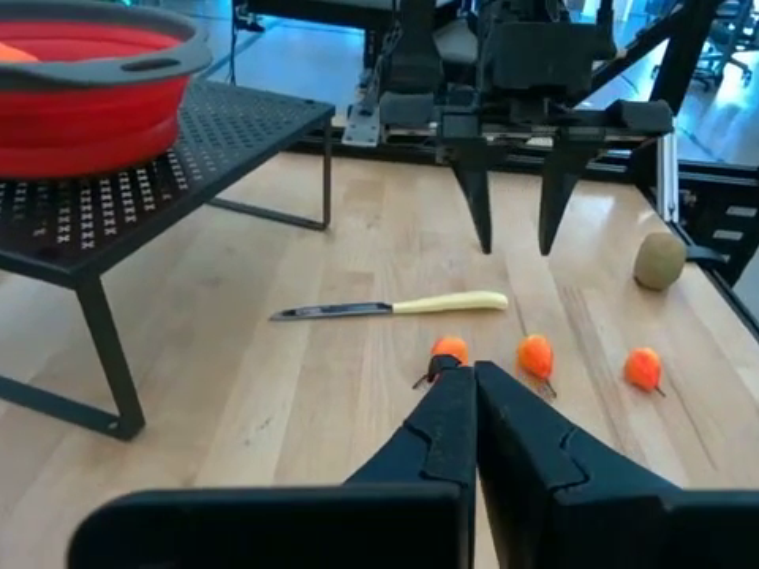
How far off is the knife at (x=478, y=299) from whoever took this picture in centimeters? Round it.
48
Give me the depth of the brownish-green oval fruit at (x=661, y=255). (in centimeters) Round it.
53
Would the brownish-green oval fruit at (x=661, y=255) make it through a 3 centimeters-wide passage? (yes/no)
No
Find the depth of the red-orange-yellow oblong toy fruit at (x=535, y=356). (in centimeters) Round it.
42
